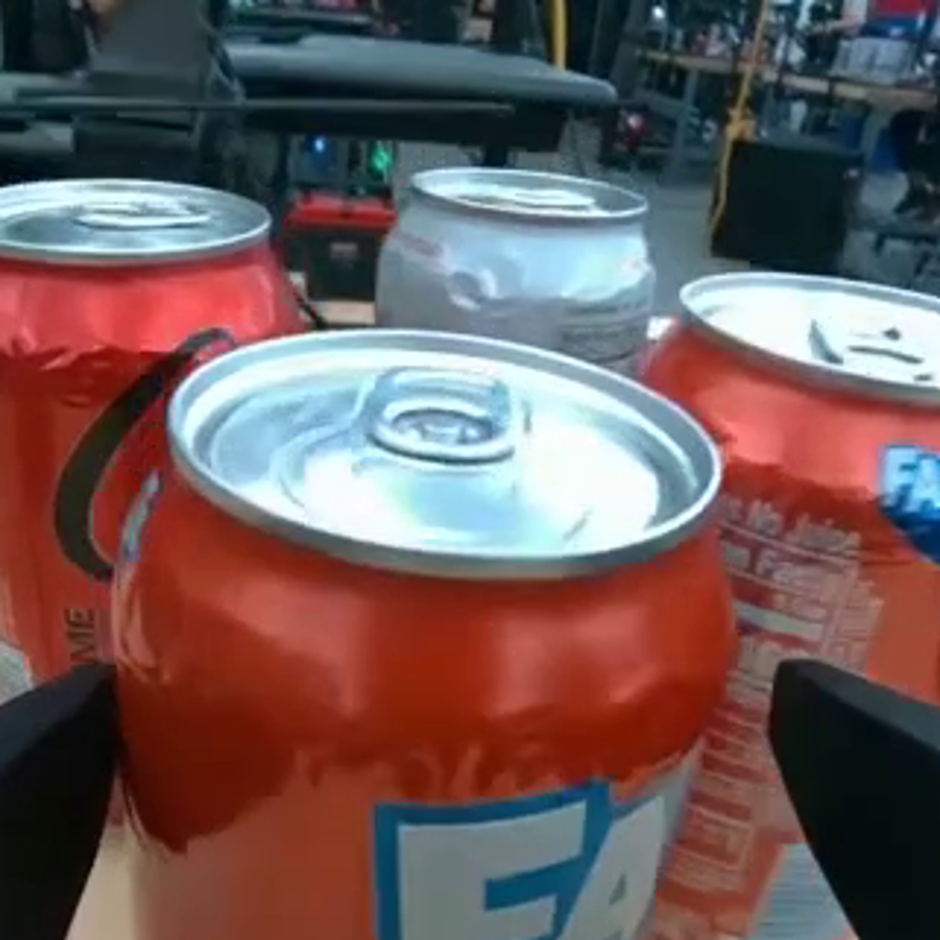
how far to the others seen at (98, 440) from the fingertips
Approximately 7.9 centimetres.
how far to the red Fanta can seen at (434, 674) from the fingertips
Approximately 2.0 centimetres.
